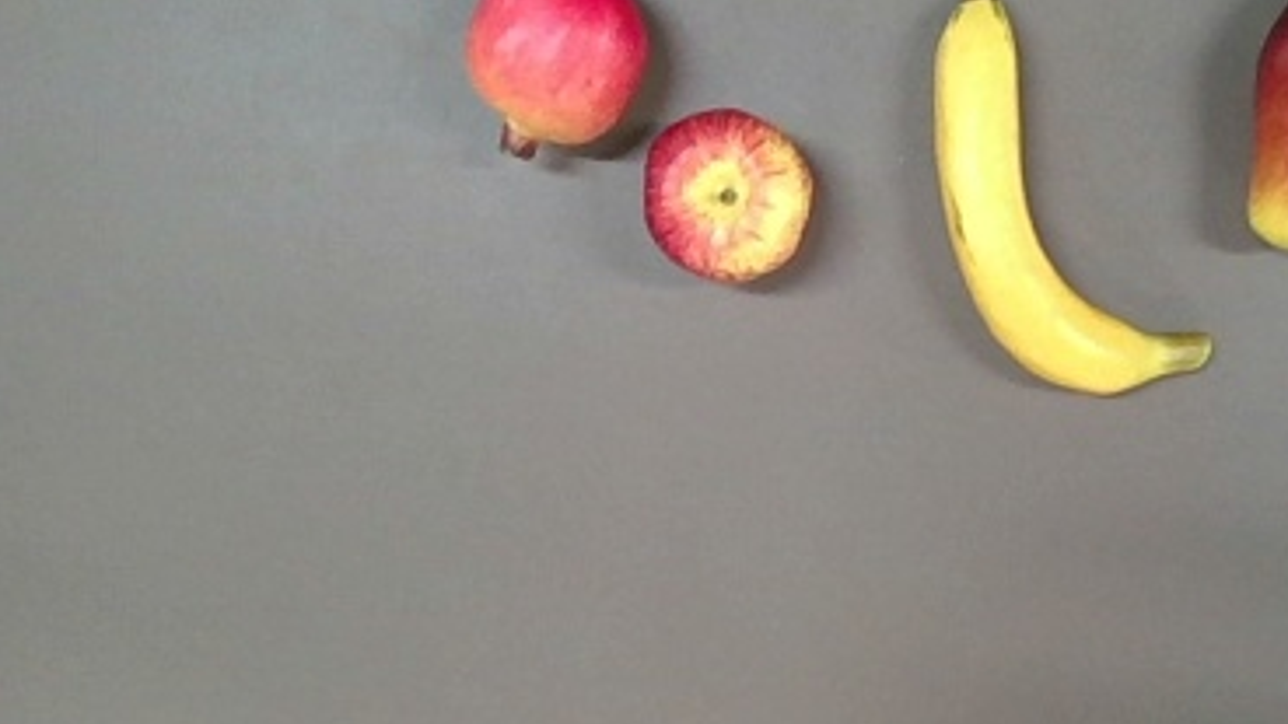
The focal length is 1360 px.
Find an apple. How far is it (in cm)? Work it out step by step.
Location: (726, 176)
Edges: (729, 110), (729, 281)
Size in pixels = 281 - 110 = 171 px
True size ≈ 7.0 cm
Distance = focal length × true size / size in pixels = 1360 × 7.0 / 171 = 55.7 cm
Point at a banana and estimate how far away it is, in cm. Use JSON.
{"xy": [1076, 344], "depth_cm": 59.4}
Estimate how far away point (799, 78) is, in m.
0.615
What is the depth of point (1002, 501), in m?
0.642
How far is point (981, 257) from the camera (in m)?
0.588
